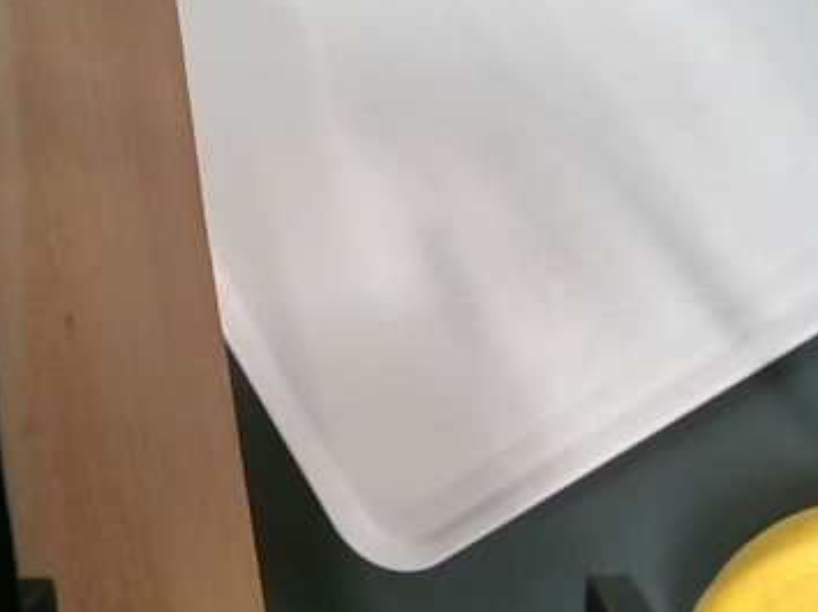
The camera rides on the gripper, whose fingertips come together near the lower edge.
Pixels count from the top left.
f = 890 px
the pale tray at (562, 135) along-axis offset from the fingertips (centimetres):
18
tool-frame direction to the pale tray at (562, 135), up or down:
up
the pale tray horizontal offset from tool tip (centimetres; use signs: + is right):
8
